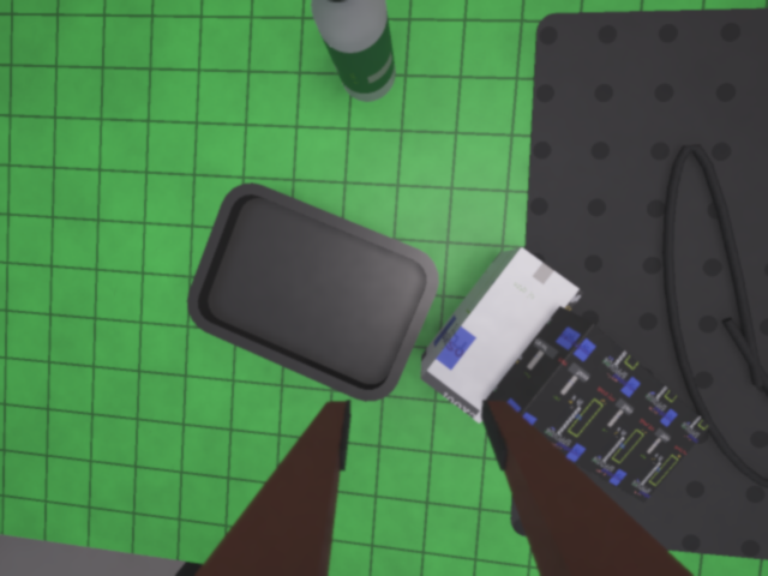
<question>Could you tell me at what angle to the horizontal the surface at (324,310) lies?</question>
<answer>0 deg</answer>
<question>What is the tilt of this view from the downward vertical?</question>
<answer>6 deg</answer>
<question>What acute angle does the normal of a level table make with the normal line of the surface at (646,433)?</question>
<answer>29 deg</answer>
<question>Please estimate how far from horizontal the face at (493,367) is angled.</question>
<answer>0 deg</answer>
